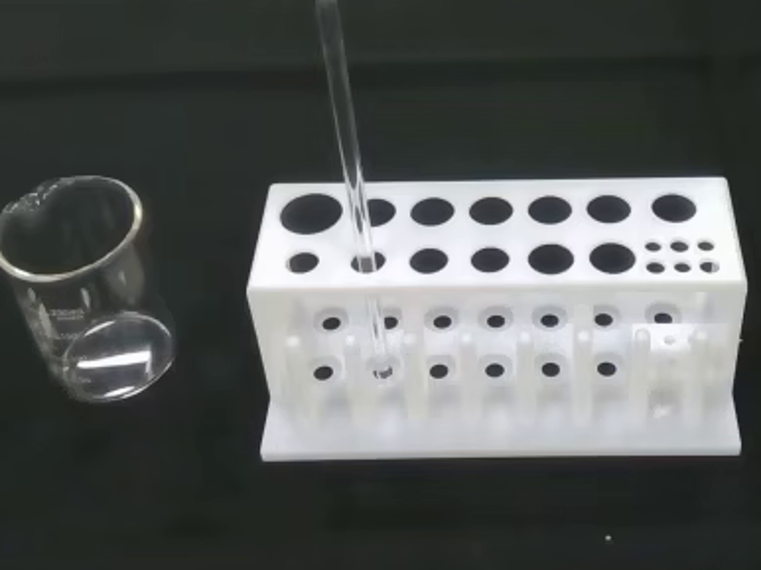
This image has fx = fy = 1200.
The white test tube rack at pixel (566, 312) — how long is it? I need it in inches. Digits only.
8.9
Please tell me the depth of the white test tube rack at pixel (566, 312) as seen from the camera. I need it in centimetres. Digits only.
55.9
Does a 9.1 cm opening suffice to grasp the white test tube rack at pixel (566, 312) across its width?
No.
